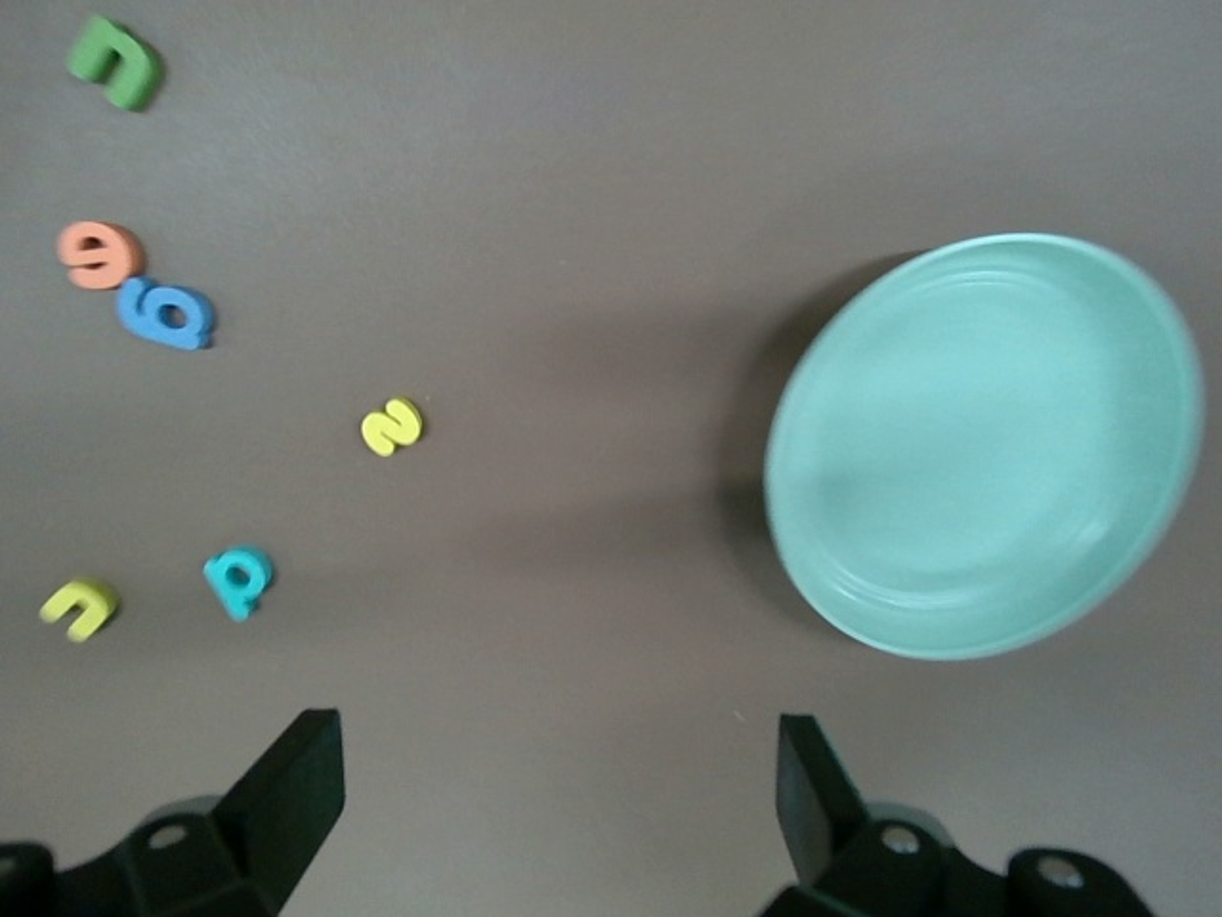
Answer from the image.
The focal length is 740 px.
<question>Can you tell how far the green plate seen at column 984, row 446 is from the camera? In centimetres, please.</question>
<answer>The green plate seen at column 984, row 446 sits about 34.7cm away.</answer>
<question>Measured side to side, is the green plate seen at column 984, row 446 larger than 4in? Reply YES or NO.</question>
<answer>YES.</answer>
